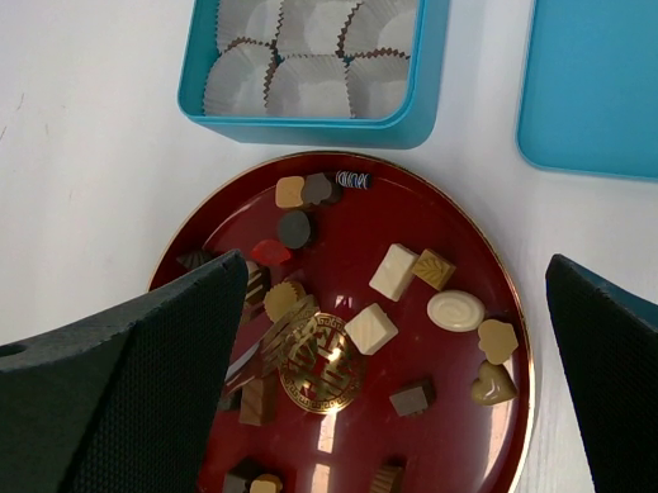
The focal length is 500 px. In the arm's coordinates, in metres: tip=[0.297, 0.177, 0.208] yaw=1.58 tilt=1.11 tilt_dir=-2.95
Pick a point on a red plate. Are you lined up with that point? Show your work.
Red plate: at (462, 451)
Spot straight below the gripper: (495, 290)
Error right in the picture ≈ -0.025 m
Error up in the picture ≈ -0.101 m
Picture right, in the arm's axes = (cos(yaw), sin(yaw)) = (cos(1.58), sin(1.58)) = (-0.009, 1.000)
Picture up, in the arm's axes = (-sin(yaw), cos(yaw)) = (-1.000, -0.009)
Move = error right × picture right + error up × picture up = -0.025 × (-0.009, 1.000) + (-0.101) × (-1.000, -0.009) = (0.101, -0.024) m
New position = tip + move = (0.297, 0.177) + (0.101, -0.024) = (0.398, 0.153) m
Length of the move = √(0.101² + (-0.024)²) = 0.104 m
Lined up (within 0.02 m)? 0.104 ≥ 0.02, so no
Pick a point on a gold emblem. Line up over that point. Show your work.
Gold emblem: at (321, 371)
Spot straight below the gripper: (495, 290)
Error right in the picture ≈ -0.126 m
Error up in the picture ≈ -0.057 m
Picture right, in the arm's axes = (cos(yaw), sin(yaw)) = (cos(1.58), sin(1.58)) = (-0.009, 1.000)
Picture up, in the arm's axes = (-sin(yaw), cos(yaw)) = (-1.000, -0.009)
Move = error right × picture right + error up × picture up = -0.126 × (-0.009, 1.000) + (-0.057) × (-1.000, -0.009) = (0.058, -0.125) m
New position = tip + move = (0.297, 0.177) + (0.058, -0.125) = (0.355, 0.052) m
Length of the move = √(0.058² + (-0.125)²) = 0.138 m
Already lined up (within 0.02 m)? 0.138 ≥ 0.02, so no
